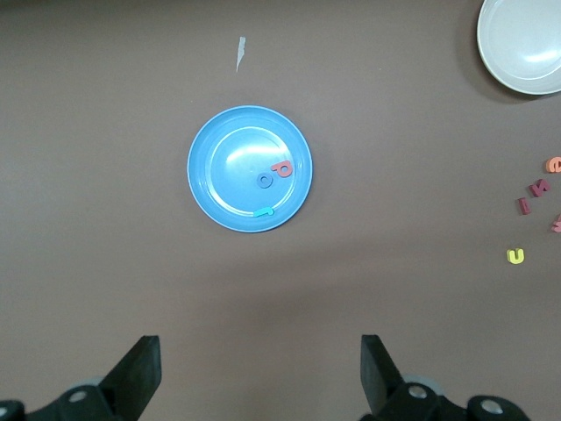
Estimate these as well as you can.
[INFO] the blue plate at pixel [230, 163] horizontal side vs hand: left
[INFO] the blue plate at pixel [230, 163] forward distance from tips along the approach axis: 15.6 in
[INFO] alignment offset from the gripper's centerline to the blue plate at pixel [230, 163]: left: 2.9 in and up: 4.3 in
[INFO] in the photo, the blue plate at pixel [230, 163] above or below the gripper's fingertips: above
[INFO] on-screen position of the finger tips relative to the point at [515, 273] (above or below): below
